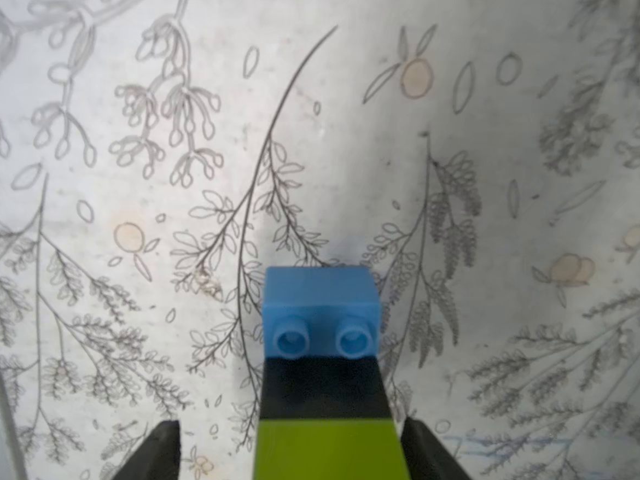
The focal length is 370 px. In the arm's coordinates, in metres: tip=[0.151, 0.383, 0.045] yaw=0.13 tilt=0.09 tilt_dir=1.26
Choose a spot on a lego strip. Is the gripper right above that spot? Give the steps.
Lego strip: at (324, 386)
Spot straight below the gripper: (291, 441)
Error right in the image ≈ 0.008 m
Error up in the image ≈ 0.015 m
Image right, in the arm's axes = (cos(yaw), sin(yaw)) = (cos(0.13), sin(0.13)) = (0.992, 0.130)
Image up, in the arm's axes = (-sin(yaw), cos(yaw)) = (-0.130, 0.992)
Move = error right × image right + error up × image up = 0.008 × (0.992, 0.130) + 0.015 × (-0.130, 0.992) = (0.006, 0.016) m
Target = tip + move = (0.151, 0.383) + (0.006, 0.016) = (0.157, 0.399) m
Length of the move = √(0.006² + 0.016²) = 0.017 m
Lined up (within 0.02 m)? 0.017 < 0.02, so yes
